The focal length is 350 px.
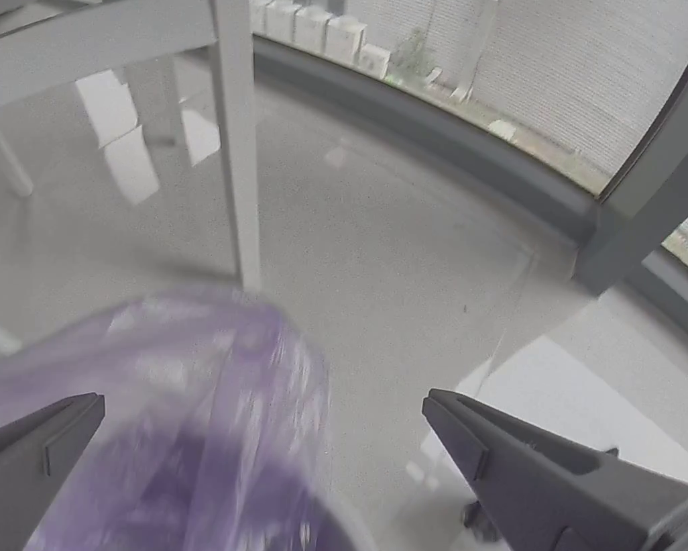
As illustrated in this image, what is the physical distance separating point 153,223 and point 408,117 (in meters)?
0.527

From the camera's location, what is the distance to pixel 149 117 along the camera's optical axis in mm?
632

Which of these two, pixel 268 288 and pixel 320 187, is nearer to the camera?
pixel 268 288

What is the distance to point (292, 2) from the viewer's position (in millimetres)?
656

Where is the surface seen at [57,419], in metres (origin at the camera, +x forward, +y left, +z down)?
(0.062, 0.064, 0.037)

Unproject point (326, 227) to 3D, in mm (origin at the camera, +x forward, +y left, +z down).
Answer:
(554, 26, -76)

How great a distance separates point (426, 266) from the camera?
0.546m

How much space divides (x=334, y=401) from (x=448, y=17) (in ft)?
2.132

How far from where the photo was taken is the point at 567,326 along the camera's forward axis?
53.3cm

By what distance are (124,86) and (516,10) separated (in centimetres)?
88.4

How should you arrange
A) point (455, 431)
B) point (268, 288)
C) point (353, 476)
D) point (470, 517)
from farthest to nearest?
point (268, 288) > point (353, 476) > point (470, 517) > point (455, 431)

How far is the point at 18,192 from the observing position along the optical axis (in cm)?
46.3

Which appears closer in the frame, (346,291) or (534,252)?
(346,291)

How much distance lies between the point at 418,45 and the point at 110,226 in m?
0.671

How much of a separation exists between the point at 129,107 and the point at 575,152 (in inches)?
37.16

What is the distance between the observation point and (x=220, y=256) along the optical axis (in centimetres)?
49.4

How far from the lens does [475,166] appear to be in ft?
2.168

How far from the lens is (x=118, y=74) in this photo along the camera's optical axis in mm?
712

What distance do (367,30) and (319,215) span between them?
16.84 inches

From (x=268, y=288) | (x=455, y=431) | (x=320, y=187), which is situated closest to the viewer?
(x=455, y=431)

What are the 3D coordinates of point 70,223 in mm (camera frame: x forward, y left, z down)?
(470, 462, -78)

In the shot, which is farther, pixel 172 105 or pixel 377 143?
pixel 377 143

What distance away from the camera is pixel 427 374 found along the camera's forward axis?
1.512ft
